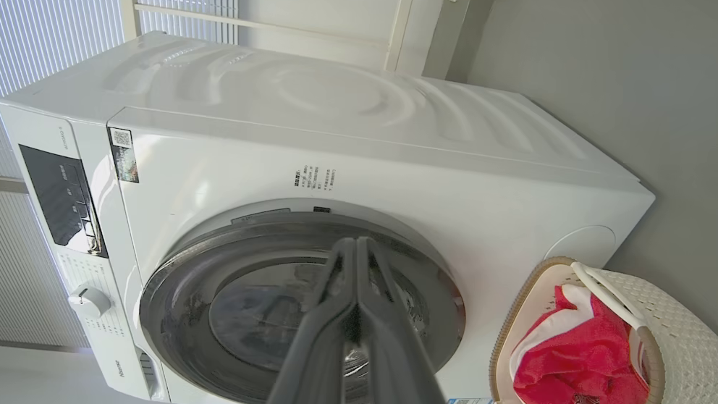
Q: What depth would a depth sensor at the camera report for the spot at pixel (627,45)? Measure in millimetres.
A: 563
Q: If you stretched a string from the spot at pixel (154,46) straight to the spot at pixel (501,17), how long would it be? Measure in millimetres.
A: 849
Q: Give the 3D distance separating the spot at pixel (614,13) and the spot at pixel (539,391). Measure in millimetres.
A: 597
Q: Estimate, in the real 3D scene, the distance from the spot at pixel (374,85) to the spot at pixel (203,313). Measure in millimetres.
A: 489
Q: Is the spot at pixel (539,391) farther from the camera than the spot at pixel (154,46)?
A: no
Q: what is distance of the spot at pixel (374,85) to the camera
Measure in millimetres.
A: 680
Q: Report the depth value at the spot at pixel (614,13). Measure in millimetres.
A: 594
